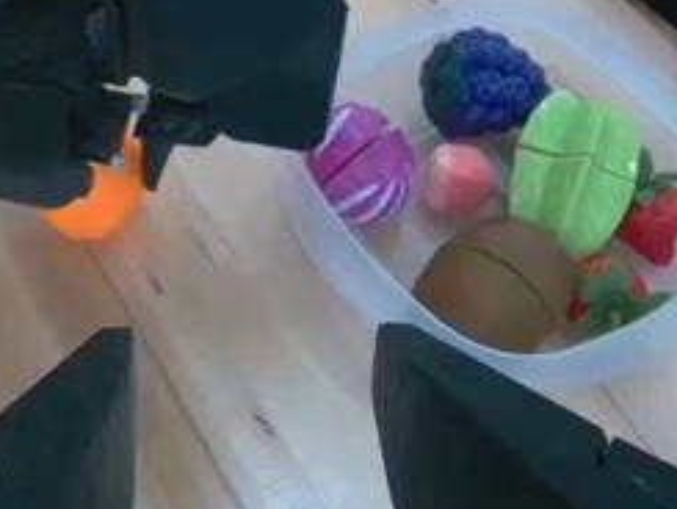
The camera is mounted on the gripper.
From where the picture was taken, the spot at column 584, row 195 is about 38.4 centimeters away.
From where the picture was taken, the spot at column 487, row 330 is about 34.1 centimeters away.
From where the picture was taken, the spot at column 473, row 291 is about 34.5 centimeters away.
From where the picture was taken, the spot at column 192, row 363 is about 36.7 centimeters away.
